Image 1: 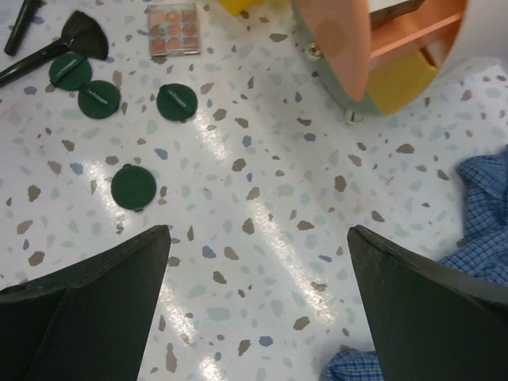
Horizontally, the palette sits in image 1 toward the left.
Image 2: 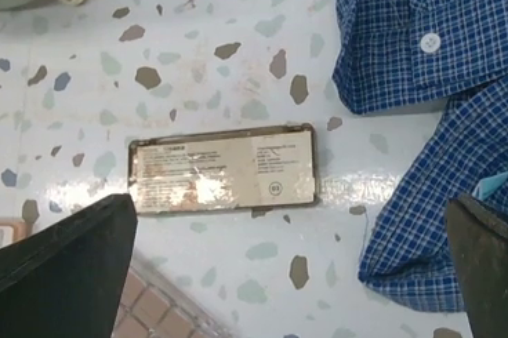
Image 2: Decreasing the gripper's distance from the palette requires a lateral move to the left.
